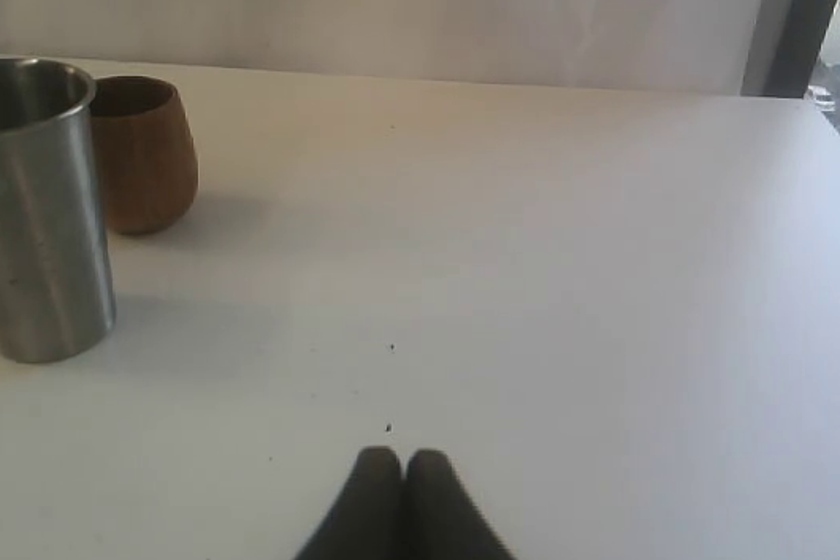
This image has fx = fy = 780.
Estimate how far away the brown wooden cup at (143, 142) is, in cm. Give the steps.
True size ≈ 9.1 cm
Endpoints: (135, 77), (155, 231)
Size in the image = √((155 - 135)² + (231 - 77)²) = 155 px
Depth = focal length · true size / size in the image = 780 · 9.1 / 155 = 45.8 cm
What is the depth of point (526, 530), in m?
0.294
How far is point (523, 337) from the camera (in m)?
0.391
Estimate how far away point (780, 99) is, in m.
0.675
